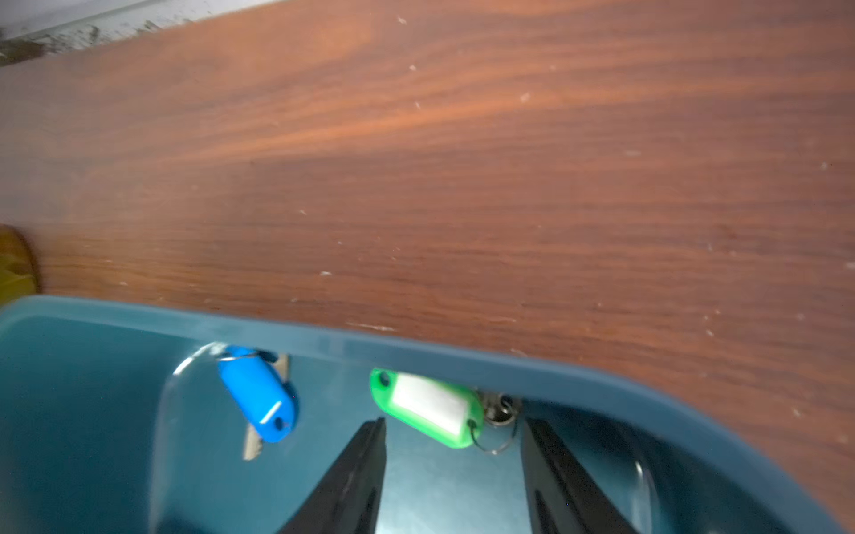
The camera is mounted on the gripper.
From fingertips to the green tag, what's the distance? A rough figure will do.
14 millimeters.
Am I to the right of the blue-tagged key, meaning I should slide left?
Yep.
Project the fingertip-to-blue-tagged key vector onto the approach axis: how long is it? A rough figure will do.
39 millimeters.
